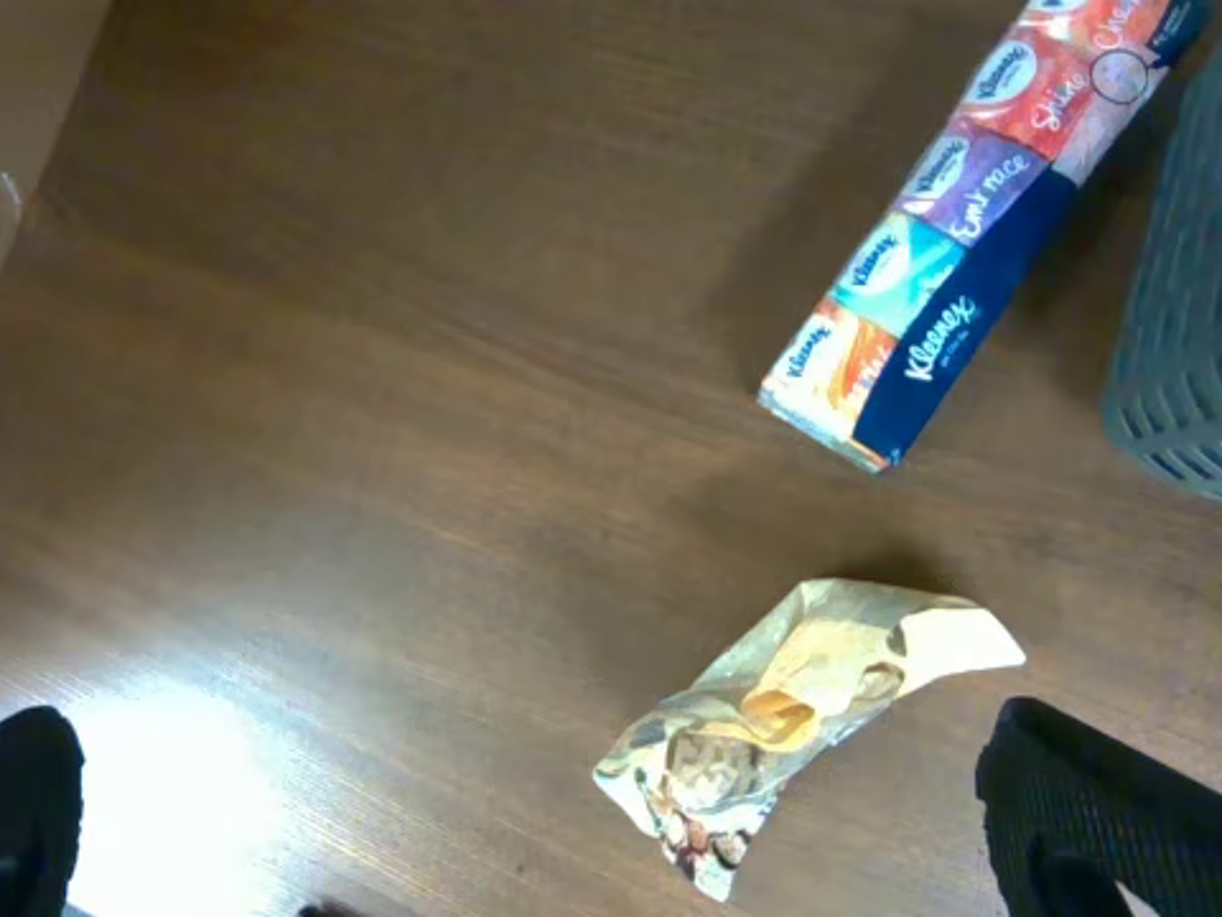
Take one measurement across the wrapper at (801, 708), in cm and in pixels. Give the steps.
Actual span ≈ 17.1 cm
Endpoints: (648, 831), (943, 597)
Span in pixels = sqrt((943 - 648)^2 + (831 - 597)^2) = 377 px
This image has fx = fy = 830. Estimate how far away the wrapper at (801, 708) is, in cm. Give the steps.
Depth = focal length * actual span / span in pixels = 830 * 17.1 / 377 = 37.6 cm
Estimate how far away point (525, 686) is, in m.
0.45
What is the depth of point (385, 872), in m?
0.45
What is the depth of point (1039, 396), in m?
0.43
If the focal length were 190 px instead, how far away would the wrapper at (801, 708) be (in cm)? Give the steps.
Depth = focal length * actual span / span in pixels = 190 * 17.1 / 377 = 8.6 cm
